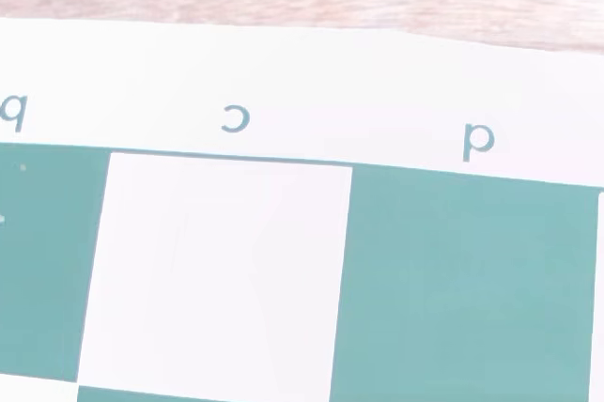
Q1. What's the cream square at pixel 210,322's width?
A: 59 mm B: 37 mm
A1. B

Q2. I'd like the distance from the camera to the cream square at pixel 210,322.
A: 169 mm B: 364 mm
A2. A

